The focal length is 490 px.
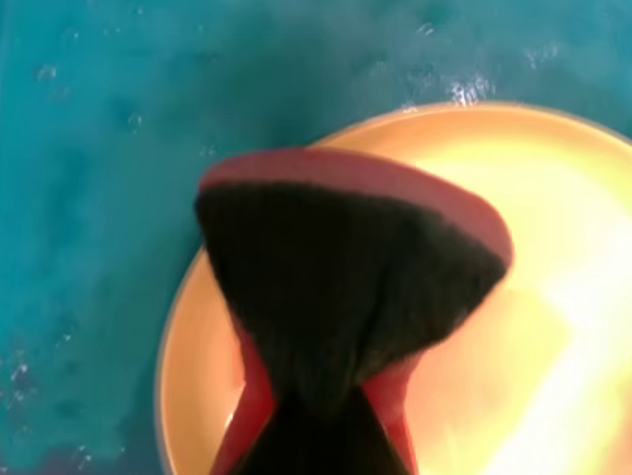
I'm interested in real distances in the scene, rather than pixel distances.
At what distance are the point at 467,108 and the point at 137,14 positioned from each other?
0.348 feet

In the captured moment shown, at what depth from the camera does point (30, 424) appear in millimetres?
173

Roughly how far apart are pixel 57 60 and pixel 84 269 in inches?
2.62

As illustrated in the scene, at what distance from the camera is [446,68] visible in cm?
15.2

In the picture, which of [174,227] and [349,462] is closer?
[349,462]

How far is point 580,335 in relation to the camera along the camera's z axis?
0.550 ft

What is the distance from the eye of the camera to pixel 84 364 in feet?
0.555

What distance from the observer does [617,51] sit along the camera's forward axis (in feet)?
0.496

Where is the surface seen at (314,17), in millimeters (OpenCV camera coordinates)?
(0, -67, 149)

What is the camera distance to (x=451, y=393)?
0.172 metres

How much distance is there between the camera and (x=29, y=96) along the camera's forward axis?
15.3 centimetres

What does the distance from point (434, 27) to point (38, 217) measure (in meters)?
0.140

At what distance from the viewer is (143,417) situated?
6.81 inches

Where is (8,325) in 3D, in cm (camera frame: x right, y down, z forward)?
(-10.5, 3.0, 16.6)

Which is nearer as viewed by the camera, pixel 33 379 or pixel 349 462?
pixel 349 462

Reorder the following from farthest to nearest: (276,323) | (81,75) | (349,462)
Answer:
1. (81,75)
2. (276,323)
3. (349,462)

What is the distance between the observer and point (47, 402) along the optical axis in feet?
0.563

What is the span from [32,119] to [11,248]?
1.70 inches

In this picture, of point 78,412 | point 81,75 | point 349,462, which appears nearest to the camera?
point 349,462

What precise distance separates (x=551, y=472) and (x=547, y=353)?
0.156 feet

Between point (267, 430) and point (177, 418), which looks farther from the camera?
point (177, 418)

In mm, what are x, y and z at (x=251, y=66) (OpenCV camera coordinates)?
(-20, -53, 152)

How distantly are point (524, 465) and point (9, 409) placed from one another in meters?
0.186
